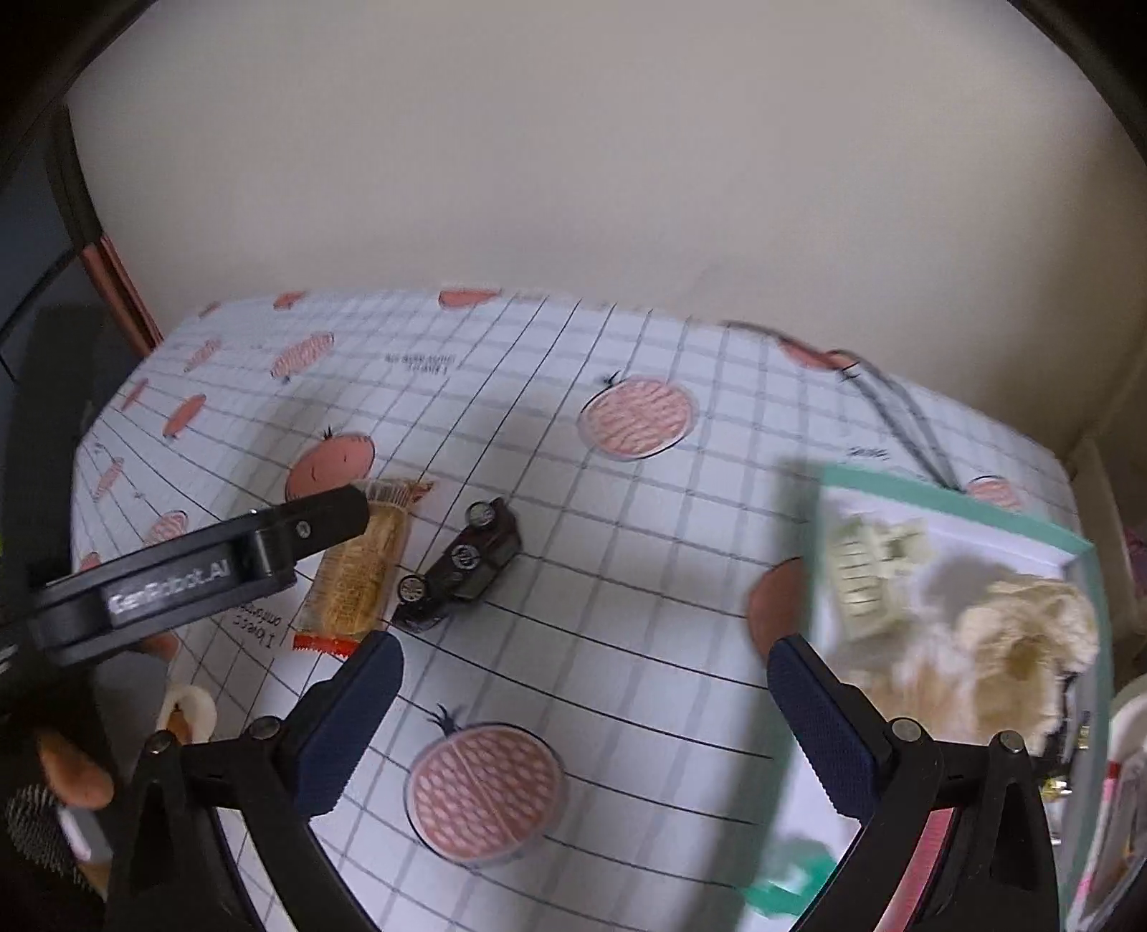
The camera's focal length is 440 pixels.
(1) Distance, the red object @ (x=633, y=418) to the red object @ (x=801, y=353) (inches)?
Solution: 5.7
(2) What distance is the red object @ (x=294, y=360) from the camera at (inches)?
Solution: 13.3
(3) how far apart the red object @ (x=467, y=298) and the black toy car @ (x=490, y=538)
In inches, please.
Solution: 10.5
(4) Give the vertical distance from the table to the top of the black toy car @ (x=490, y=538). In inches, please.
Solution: 1.3
